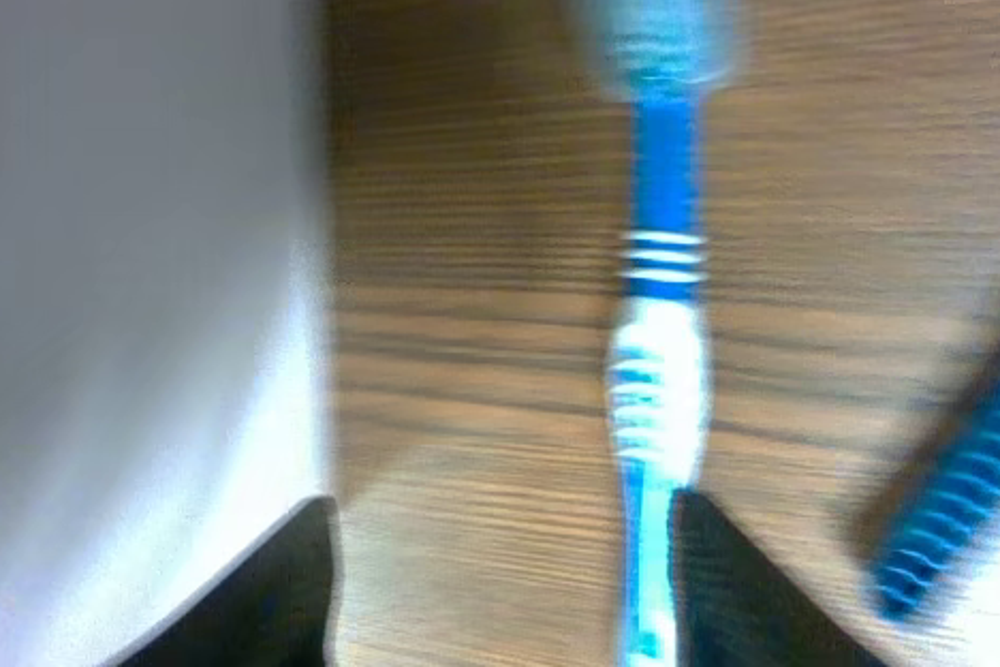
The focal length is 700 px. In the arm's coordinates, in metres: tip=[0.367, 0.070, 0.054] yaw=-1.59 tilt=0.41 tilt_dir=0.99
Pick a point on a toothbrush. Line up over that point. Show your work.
Toothbrush: pixel (659, 328)
Where the gripper would land: (589, 381)
Offset right in the picture ≈ 0.015 m
Offset up in the picture ≈ 0.015 m
Picture right, in the arm's axes = (cos(yaw), sin(yaw)) = (cos(-1.59), sin(-1.59)) = (-0.019, -1.000)
Picture up, in the arm's axes = (-sin(yaw), cos(yaw)) = (1.000, -0.019)
Move = offset right · picture right + offset up · picture up = 0.015 · (-0.019, -1.000) + 0.015 · (1.000, -0.019) = (0.015, -0.015) m
Target = tip + move = (0.367, 0.070) + (0.015, -0.015) = (0.382, 0.055) m
Distance to move = √(0.015² + (-0.015)²) = 0.021 m
Lined up already (within 0.02 m)? 0.021 ≥ 0.02, so no
